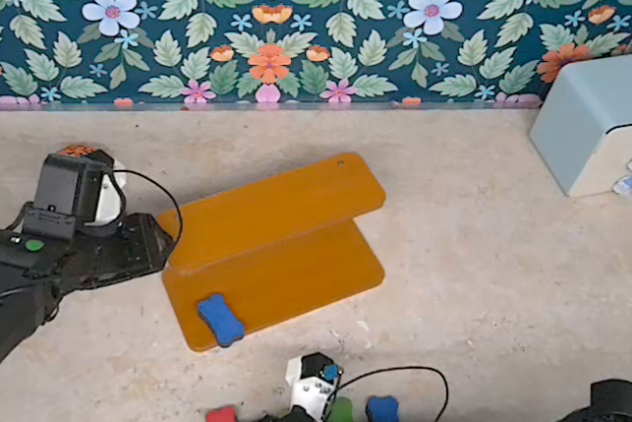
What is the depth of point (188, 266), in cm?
87.3
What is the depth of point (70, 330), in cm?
97.6
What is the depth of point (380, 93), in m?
1.249
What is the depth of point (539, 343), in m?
0.962
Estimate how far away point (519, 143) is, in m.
1.190
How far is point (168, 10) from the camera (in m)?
1.128
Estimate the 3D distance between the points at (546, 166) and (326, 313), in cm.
45.2
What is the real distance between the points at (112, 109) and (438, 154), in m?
0.558
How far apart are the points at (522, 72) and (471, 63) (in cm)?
9.5
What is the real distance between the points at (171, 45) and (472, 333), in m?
0.632
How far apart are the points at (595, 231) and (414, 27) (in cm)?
41.3
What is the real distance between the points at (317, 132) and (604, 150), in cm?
42.7
